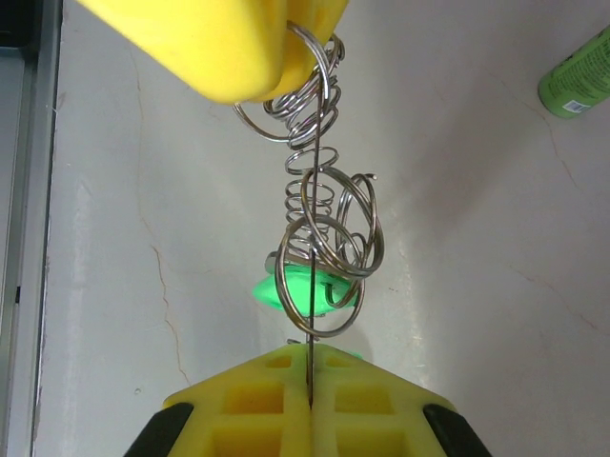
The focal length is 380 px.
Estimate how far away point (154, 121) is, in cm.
26.7
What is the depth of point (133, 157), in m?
0.257
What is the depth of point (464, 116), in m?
0.326
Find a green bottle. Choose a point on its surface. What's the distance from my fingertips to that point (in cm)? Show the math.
Where the fingertips would meet: pixel (308, 362), depth ≈ 9.4 cm
Green bottle: pixel (574, 80), depth ≈ 31.8 cm
Forward = object depth - fingertip depth = 31.8 - 9.4 = 22.4 cm
Right of the fingertips ≈ 23.1 cm
Down from the fingertips ≈ -16.1 cm
Distance = √(forward² + right² + down²) = √(22.4² + 23.1² + (-16.1)²) = 36.0 cm
